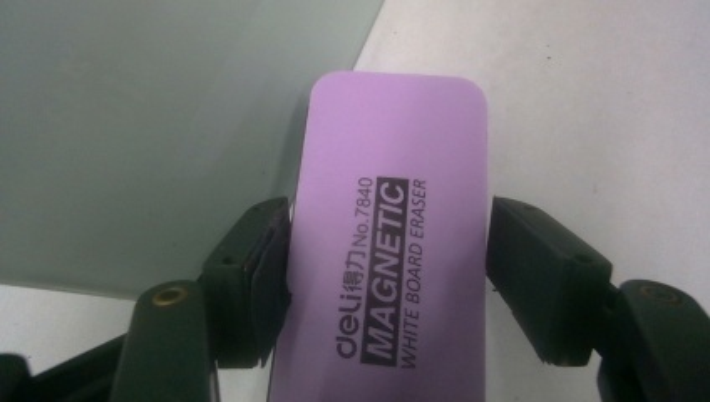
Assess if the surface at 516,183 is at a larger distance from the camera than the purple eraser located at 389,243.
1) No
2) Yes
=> 2
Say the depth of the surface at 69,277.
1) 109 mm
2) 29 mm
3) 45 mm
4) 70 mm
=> 4
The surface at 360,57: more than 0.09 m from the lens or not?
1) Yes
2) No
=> 1
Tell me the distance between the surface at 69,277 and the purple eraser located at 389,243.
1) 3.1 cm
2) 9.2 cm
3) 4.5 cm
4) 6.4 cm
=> 4
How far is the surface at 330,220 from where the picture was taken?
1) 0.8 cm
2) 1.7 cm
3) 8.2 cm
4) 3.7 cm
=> 3
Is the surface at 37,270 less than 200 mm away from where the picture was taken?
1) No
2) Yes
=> 2
